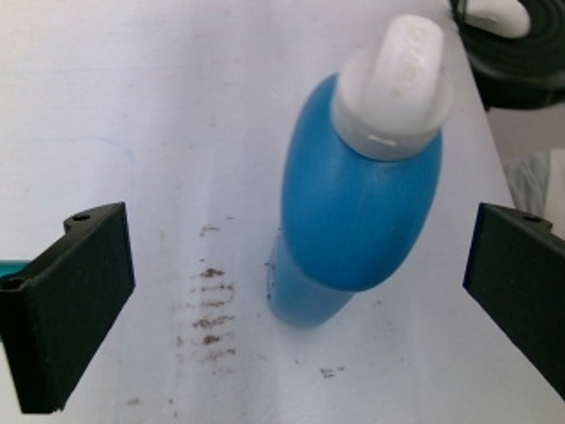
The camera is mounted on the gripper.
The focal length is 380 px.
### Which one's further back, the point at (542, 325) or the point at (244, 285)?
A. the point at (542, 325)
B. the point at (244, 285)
B

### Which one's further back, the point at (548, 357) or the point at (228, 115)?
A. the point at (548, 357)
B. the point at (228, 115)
B

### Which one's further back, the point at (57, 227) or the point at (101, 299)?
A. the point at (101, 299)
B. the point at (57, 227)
B

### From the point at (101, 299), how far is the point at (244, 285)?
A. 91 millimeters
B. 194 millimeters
B

